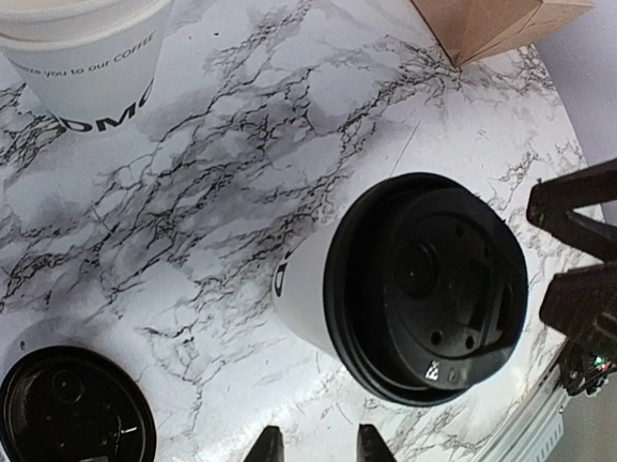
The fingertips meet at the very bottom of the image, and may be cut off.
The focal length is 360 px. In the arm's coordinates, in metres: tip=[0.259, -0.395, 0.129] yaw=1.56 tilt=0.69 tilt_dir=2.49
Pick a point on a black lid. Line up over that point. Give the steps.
Black lid: pixel (76, 427)
Spot straight below the gripper: (230, 363)
Error right in the image ≈ -0.094 m
Error up in the image ≈ -0.035 m
Image right, in the arm's axes = (cos(yaw), sin(yaw)) = (cos(1.56), sin(1.56)) = (0.011, 1.000)
Image up, in the arm's axes = (-sin(yaw), cos(yaw)) = (-1.000, 0.011)
Move = error right · image right + error up · image up = -0.094 · (0.011, 1.000) + (-0.035) · (-1.000, 0.011) = (0.034, -0.094) m
Target = tip + move = (0.259, -0.395) + (0.034, -0.094) = (0.293, -0.489) m
Distance to move = √(0.034² + (-0.094)²) = 0.100 m
Lined up before moving (within 0.02 m)? 0.100 ≥ 0.02, so no
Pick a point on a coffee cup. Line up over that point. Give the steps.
Coffee cup: pixel (409, 290)
Spot straight below the gripper: (230, 363)
Error right in the image ≈ 0.031 m
Error up in the image ≈ 0.042 m
Image right, in the arm's axes = (cos(yaw), sin(yaw)) = (cos(1.56), sin(1.56)) = (0.011, 1.000)
Image up, in the arm's axes = (-sin(yaw), cos(yaw)) = (-1.000, 0.011)
Move = error right · image right + error up · image up = 0.031 · (0.011, 1.000) + 0.042 · (-1.000, 0.011) = (-0.042, 0.031) m
Target = tip + move = (0.259, -0.395) + (-0.042, 0.031) = (0.217, -0.364) m
Distance to move = √((-0.042)² + 0.031²) = 0.052 m
Lined up before moving (within 0.02 m)? 0.052 ≥ 0.02, so no
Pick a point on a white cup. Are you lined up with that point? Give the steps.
White cup: pixel (92, 79)
Spot straight below the gripper: (230, 363)
Error right in the image ≈ -0.075 m
Error up in the image ≈ 0.122 m
Image right, in the arm's axes = (cos(yaw), sin(yaw)) = (cos(1.56), sin(1.56)) = (0.011, 1.000)
Image up, in the arm's axes = (-sin(yaw), cos(yaw)) = (-1.000, 0.011)
Move = error right · image right + error up · image up = -0.075 · (0.011, 1.000) + 0.122 · (-1.000, 0.011) = (-0.123, -0.074) m
Target = tip + move = (0.259, -0.395) + (-0.123, -0.074) = (0.136, -0.469) m
Distance to move = √((-0.123)² + (-0.074)²) = 0.144 m
Lined up (within 0.02 m)? 0.144 ≥ 0.02, so no
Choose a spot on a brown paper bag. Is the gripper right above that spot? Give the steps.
Brown paper bag: pixel (477, 22)
Spot straight below the gripper: (230, 363)
Error right in the image ≈ 0.203 m
Error up in the image ≈ 0.283 m
Image right, in the arm's axes = (cos(yaw), sin(yaw)) = (cos(1.56), sin(1.56)) = (0.011, 1.000)
Image up, in the arm's axes = (-sin(yaw), cos(yaw)) = (-1.000, 0.011)
Move = error right · image right + error up · image up = 0.203 · (0.011, 1.000) + 0.283 · (-1.000, 0.011) = (-0.281, 0.206) m
Target = tip + move = (0.259, -0.395) + (-0.281, 0.206) = (-0.022, -0.189) m
Distance to move = √((-0.281)² + 0.206²) = 0.348 m
Lined up (within 0.02 m)? 0.348 ≥ 0.02, so no
